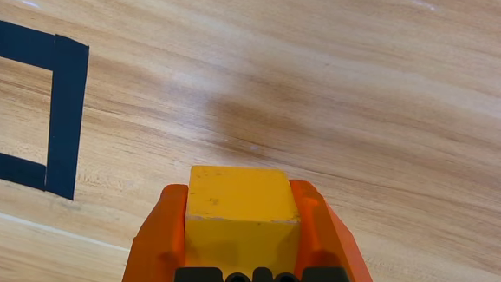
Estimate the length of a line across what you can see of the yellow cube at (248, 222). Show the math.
Physical span ≈ 4.0 cm
Endpoints: (185, 220), (299, 225)
Apparent span = sqrt((299 - 185)^2 + (225 - 220)^2) = 114 px
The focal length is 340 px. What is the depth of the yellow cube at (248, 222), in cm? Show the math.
Distance from the camera = focal length * physical span / apparent span = 340 * 4.0 / 114 = 11.9 cm
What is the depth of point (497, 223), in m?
0.208
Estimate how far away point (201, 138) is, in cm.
20.3
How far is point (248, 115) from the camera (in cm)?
19.5
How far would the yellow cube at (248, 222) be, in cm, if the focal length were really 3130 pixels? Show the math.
Distance from the camera = focal length * physical span / apparent span = 3130 * 4.0 / 114 = 109.8 cm
